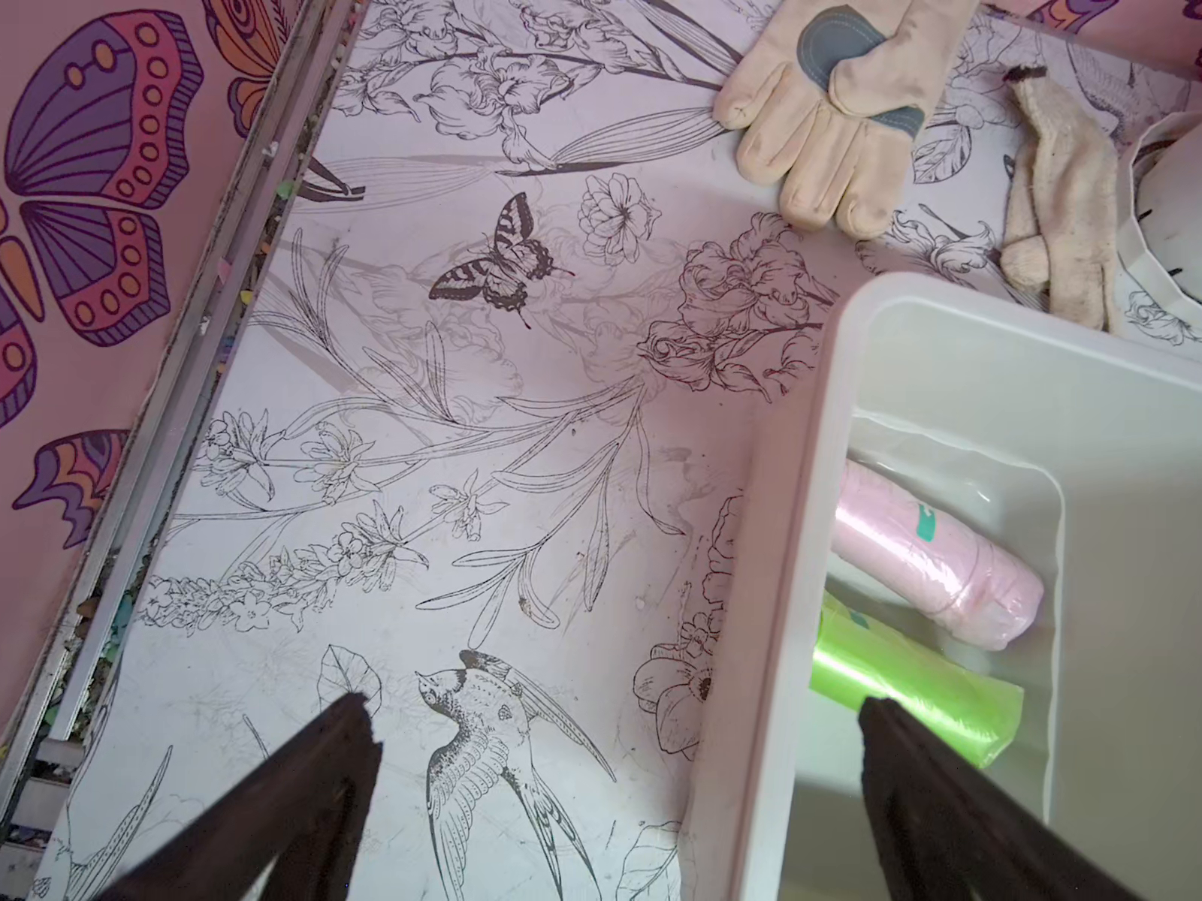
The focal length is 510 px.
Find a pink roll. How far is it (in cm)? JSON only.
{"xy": [967, 583], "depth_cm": 27.3}
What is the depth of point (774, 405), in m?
0.325
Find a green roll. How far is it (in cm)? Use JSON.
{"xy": [871, 661], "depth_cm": 25.8}
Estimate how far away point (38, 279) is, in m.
0.254
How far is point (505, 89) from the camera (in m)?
0.346
